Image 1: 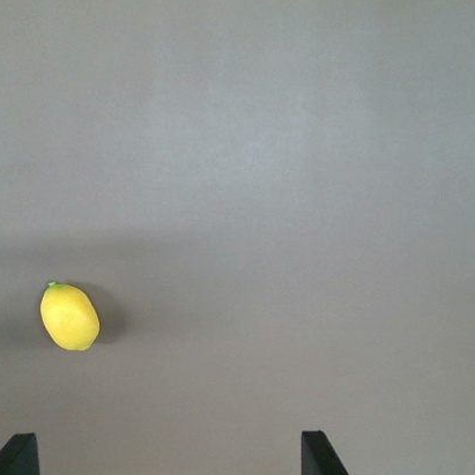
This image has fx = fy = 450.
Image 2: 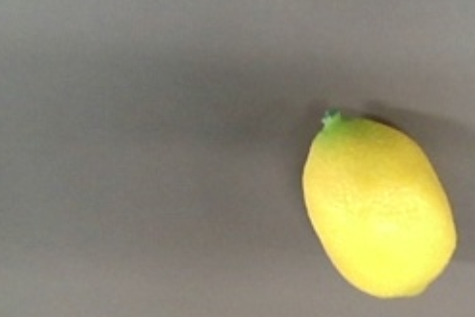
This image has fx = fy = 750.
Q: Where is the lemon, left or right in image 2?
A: Right
